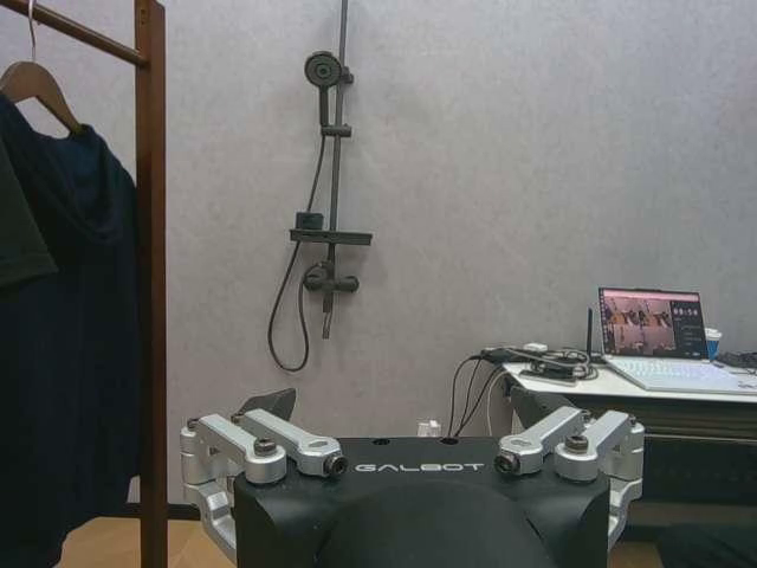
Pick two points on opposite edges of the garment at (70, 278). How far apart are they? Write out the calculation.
True size: about 65.3 cm
Edge pixels: (70, 135), (70, 529)
Size in the image = 529 - 135 = 394 px
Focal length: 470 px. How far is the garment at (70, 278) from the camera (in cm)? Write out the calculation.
Distance from the camera = focal length * true size / size in the image = 470 * 65.3 / 394 = 77.9 cm
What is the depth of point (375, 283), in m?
1.71
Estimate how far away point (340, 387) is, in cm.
174.7
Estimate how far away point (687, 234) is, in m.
1.71
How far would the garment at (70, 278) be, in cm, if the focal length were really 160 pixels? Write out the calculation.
Distance from the camera = focal length * true size / size in the image = 160 * 65.3 / 394 = 26.5 cm
